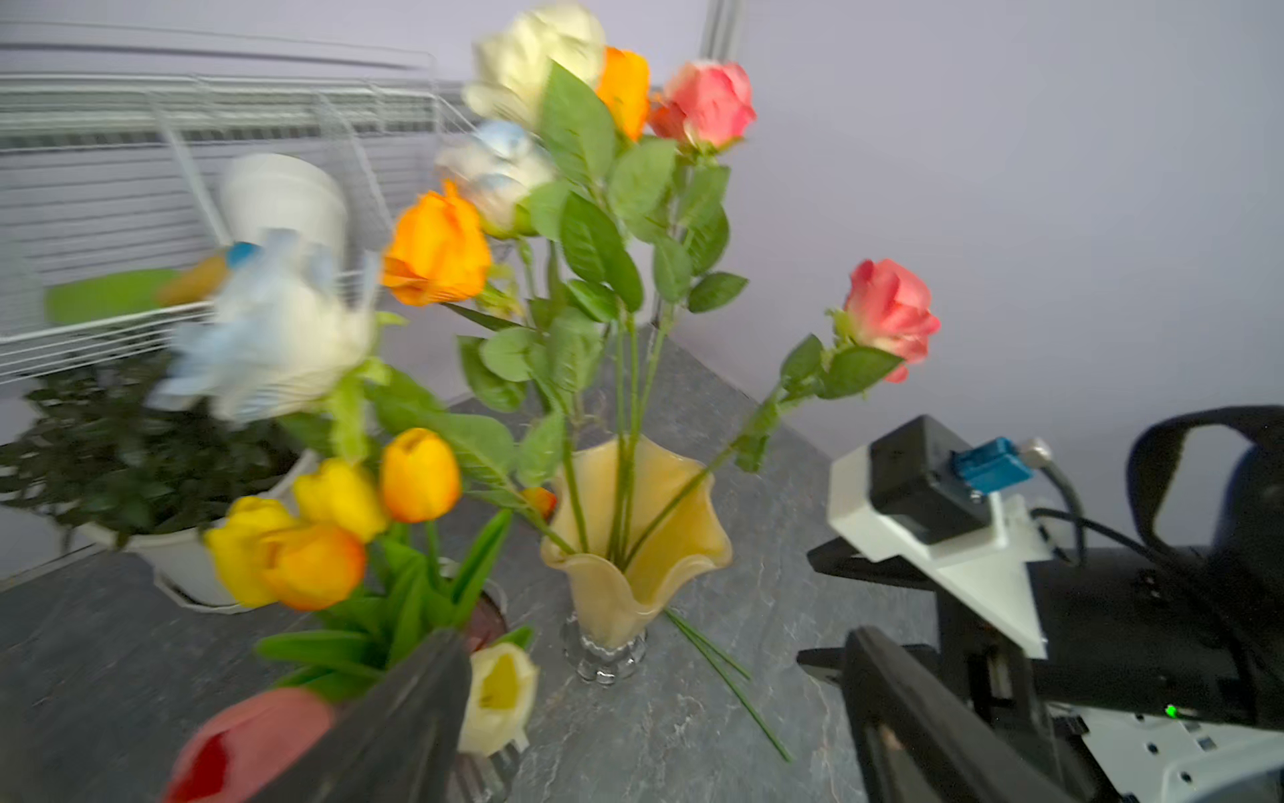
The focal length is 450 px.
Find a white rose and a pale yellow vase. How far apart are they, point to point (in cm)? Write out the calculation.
White rose: pixel (497, 165), depth ~ 25.5 cm
Pale yellow vase: pixel (617, 597), depth ~ 31.2 cm
Gap in the image plane ~ 26.1 cm
Depth gap = 31.2 - 25.5 = 5.7 cm
Straight-line distance = sqrt(gap in the image plane**2 + depth gap**2) = sqrt(26.1**2 + 5.7**2) = 26.7 cm
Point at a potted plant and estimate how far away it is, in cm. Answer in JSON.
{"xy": [136, 475], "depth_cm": 34.2}
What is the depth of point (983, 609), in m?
0.159
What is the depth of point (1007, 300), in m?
0.546
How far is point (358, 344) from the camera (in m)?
0.182
